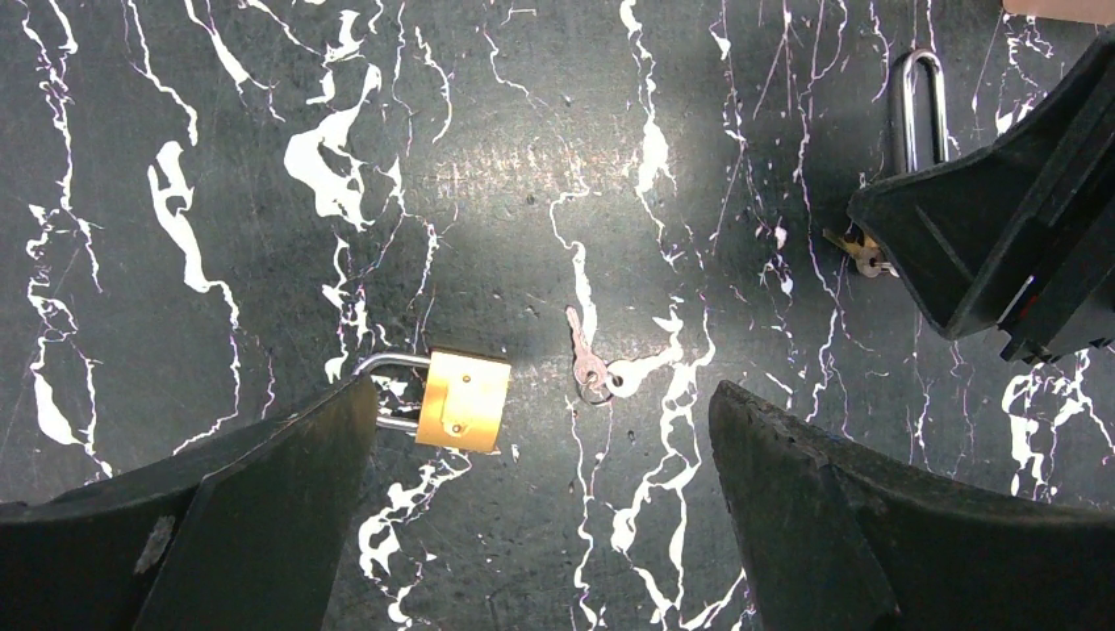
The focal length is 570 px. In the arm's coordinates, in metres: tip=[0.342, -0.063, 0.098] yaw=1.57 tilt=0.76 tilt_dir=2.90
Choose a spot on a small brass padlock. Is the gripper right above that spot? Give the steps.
Small brass padlock: at (463, 400)
Spot straight below the gripper: (496, 337)
Offset right in the picture: about -0.015 m
Offset up in the picture: about -0.022 m
Picture right, in the arm's axes = (cos(yaw), sin(yaw)) = (cos(1.57), sin(1.57)) = (0.001, 1.000)
Picture up, in the arm's axes = (-sin(yaw), cos(yaw)) = (-1.000, 0.001)
Move = offset right * picture right + offset up * picture up = -0.015 * (0.001, 1.000) + (-0.022) * (-1.000, 0.001) = (0.022, -0.015) m
New position = tip + move = (0.342, -0.063) + (0.022, -0.015) = (0.364, -0.078) m
Length of the move = sqrt(0.022^2 + (-0.015)^2) = 0.027 m
Lined up (within 0.02 m)? 0.027 >= 0.02, so no
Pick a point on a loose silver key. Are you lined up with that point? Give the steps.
Loose silver key: at (588, 366)
Spot straight below the gripper: (496, 337)
Offset right in the picture: about 0.038 m
Offset up in the picture: about -0.013 m
Picture right, in the arm's axes = (cos(yaw), sin(yaw)) = (cos(1.57), sin(1.57)) = (0.001, 1.000)
Picture up, in the arm's axes = (-sin(yaw), cos(yaw)) = (-1.000, 0.001)
Move = offset right * picture right + offset up * picture up = 0.038 * (0.001, 1.000) + (-0.013) * (-1.000, 0.001) = (0.013, 0.038) m
New position = tip + move = (0.342, -0.063) + (0.013, 0.038) = (0.355, -0.025) m
Length of the move = sqrt(0.013^2 + 0.038^2) = 0.040 m
Lined up (within 0.02 m)? 0.040 >= 0.02, so no
